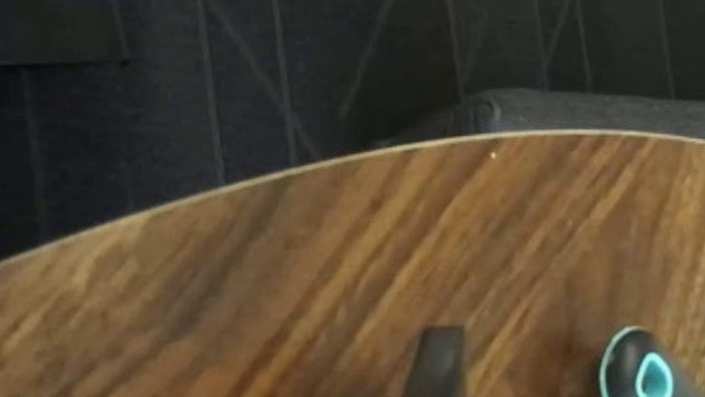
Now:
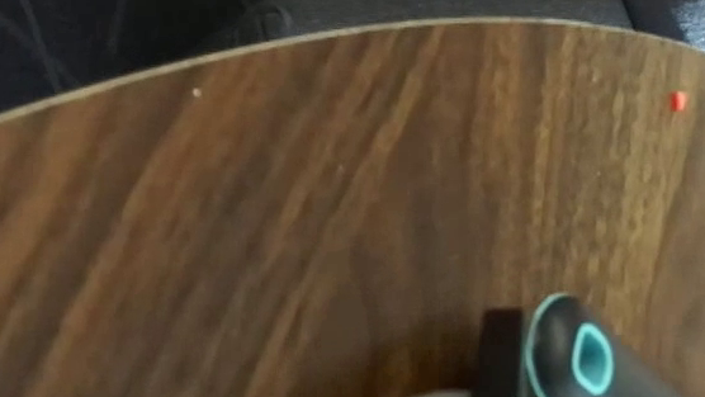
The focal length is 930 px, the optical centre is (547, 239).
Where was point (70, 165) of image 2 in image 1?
[418, 185]
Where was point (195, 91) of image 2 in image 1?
[493, 154]
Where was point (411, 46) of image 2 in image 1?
[631, 148]
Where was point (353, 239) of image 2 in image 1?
[568, 271]
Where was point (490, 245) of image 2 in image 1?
[659, 300]
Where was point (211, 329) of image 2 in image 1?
[473, 306]
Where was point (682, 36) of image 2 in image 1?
out of view
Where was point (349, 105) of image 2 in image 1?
[582, 181]
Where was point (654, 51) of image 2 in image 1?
out of view
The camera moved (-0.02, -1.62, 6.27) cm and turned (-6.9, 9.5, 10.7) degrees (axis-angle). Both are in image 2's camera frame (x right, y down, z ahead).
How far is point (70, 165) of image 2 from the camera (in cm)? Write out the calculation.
In image 1: (418, 185)
Lens distortion: small
Without the rotation = (418, 185) rotated by (6.9, -9.5, -10.7) degrees = (234, 109)
Disparity in x = 234 - 70 = 164 px
Pixels from centre = 234 - 547 = -313 px
Depth = (focal length · move right - pixels from centre · move ahead) / disparity = (930 · (-0.02) - (-313) · 6.27) / 164 = (-18.6 - (-1962.51)) / 164 = 1943.91 / 164 = 11.9 cm
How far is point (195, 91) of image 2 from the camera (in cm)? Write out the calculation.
In image 1: (493, 154)
Lens distortion: small
Without the rotation = (493, 154) rotated by (6.9, -9.5, -10.7) degrees = (307, 63)
Disparity in x = 307 - 195 = 112 px
Pixels from centre = 307 - 547 = -240 px
Depth = (focal length · move right - pixels from centre · move ahead) / disparity = (930 · (-0.02) - (-240) · 6.27) / 112 = (-18.6 - (-1504.8)) / 112 = 1486.2 / 112 = 13.3 cm
